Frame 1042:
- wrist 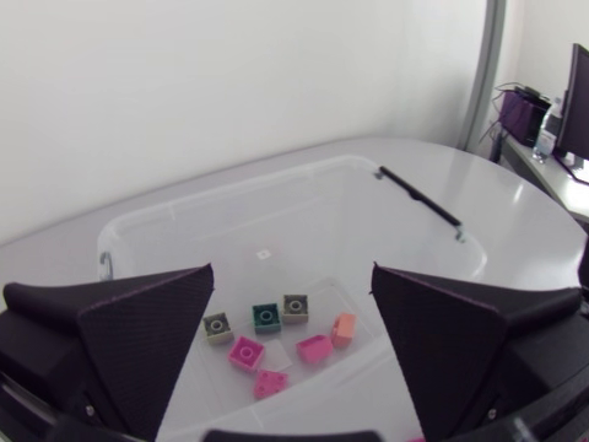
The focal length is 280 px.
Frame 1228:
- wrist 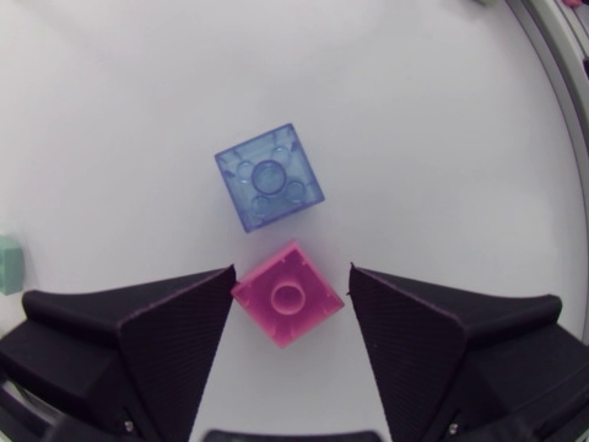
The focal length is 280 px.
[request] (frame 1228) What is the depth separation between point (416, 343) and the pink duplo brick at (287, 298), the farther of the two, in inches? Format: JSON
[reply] {"estimate_in": 1.7}
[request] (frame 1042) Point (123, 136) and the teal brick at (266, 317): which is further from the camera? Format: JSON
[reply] {"estimate": "point (123, 136)"}
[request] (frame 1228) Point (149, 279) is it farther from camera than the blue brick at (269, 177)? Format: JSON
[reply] {"estimate": true}
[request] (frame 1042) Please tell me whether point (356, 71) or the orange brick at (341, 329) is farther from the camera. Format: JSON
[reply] {"estimate": "point (356, 71)"}
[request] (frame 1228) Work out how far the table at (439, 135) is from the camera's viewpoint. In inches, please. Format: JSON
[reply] {"estimate_in": 4.8}
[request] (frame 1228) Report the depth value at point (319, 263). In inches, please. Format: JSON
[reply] {"estimate_in": 4.9}
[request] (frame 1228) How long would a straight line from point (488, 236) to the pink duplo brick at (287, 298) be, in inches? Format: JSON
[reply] {"estimate_in": 4.5}
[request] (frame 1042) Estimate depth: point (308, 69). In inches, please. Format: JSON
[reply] {"estimate_in": 22.6}
